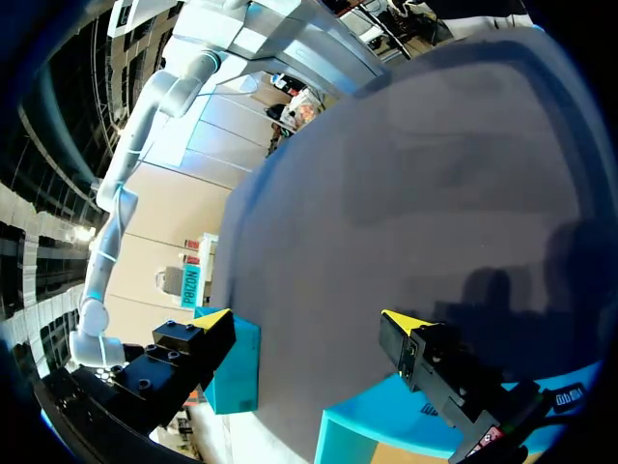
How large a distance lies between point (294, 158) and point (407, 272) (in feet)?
1.613

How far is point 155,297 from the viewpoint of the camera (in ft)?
6.102

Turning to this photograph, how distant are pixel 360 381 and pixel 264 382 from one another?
13.46 inches

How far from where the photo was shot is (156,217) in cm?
182.0

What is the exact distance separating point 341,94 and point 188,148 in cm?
193.4

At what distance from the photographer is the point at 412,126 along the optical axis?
297 millimetres

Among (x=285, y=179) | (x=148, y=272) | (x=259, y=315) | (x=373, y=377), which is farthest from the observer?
(x=148, y=272)

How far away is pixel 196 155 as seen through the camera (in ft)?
6.616

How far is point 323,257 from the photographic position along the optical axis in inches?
16.13

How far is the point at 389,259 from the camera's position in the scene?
0.293 meters

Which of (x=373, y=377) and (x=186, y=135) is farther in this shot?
(x=186, y=135)

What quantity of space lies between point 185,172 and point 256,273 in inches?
78.97

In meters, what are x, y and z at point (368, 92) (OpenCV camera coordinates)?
(0.155, -0.367, 0.407)

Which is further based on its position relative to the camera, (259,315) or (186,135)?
(186,135)

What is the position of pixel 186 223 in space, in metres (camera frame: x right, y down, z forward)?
(-1.375, -0.151, 2.041)

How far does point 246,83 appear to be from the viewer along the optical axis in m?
2.320

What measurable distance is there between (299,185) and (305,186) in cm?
2.8

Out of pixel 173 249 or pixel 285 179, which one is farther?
pixel 173 249

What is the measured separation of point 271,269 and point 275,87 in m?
2.817

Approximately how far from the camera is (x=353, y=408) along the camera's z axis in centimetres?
14.5

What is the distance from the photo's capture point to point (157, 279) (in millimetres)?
1606

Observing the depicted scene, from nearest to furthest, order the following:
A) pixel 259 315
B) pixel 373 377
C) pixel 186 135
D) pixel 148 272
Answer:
1. pixel 373 377
2. pixel 259 315
3. pixel 186 135
4. pixel 148 272

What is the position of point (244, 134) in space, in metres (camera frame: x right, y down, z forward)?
(-0.868, -1.415, 2.489)
